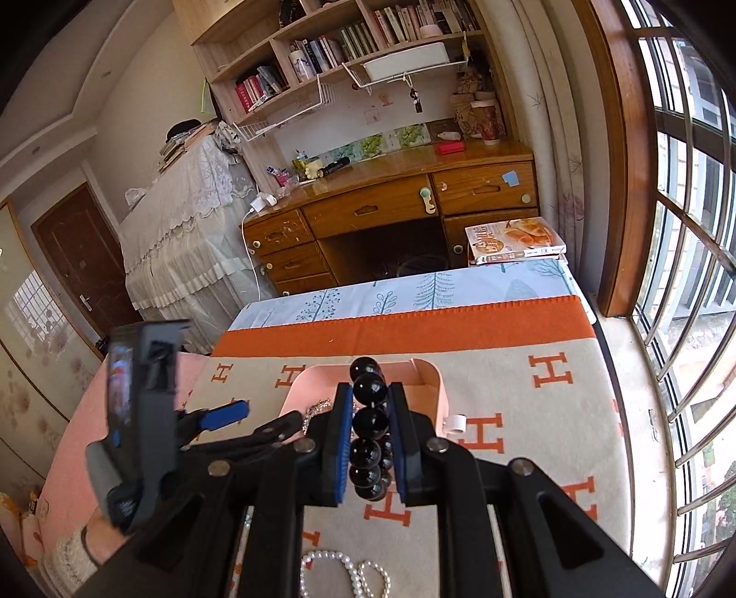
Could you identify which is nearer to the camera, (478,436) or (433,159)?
(478,436)

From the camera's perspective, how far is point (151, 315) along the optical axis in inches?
68.58

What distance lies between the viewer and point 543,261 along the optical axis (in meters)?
0.391

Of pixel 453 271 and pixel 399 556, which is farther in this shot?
pixel 453 271

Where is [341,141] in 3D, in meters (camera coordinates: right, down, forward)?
(-0.143, -0.901, 1.236)

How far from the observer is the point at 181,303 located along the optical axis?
4.742 ft

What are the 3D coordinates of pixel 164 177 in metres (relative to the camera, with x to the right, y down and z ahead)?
(-1.199, -0.822, 1.175)

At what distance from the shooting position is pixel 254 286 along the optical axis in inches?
51.57

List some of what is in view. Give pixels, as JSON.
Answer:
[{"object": "black bead bracelet", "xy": [370, 423]}, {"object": "barred window", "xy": [681, 276]}]

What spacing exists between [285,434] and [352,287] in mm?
358

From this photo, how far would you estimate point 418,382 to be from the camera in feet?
1.016

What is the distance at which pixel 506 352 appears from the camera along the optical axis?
301 mm

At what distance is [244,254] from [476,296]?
3.836 ft

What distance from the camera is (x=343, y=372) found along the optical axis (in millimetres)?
328

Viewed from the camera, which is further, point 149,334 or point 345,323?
point 345,323

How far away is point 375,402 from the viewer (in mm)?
119

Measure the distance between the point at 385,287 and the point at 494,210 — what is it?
1.877ft

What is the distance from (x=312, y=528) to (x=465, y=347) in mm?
272
